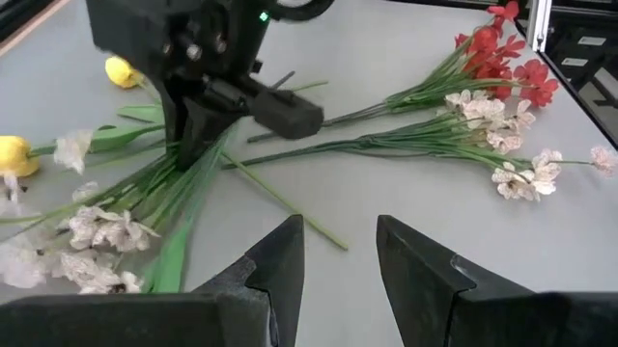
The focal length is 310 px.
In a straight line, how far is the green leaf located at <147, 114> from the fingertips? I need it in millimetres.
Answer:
279 mm
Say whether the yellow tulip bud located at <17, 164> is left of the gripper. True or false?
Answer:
True
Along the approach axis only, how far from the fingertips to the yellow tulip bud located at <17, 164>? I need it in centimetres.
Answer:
13.8 cm
